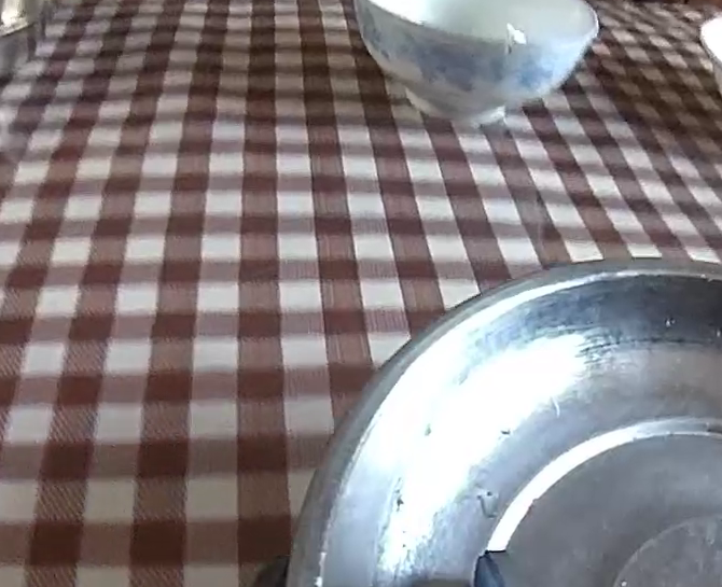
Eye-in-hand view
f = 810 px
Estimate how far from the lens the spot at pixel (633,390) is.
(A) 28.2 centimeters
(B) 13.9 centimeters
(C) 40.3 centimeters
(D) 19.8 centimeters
D
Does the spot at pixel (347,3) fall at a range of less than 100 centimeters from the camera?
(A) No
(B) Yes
B
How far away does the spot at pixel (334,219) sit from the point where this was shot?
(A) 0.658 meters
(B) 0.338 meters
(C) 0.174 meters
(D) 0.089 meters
B
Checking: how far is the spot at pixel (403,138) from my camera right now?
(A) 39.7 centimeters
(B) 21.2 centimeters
A
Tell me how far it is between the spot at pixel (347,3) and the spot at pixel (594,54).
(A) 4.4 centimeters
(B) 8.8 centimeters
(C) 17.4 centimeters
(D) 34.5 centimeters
C
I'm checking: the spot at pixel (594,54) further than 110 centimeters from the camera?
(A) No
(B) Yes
A
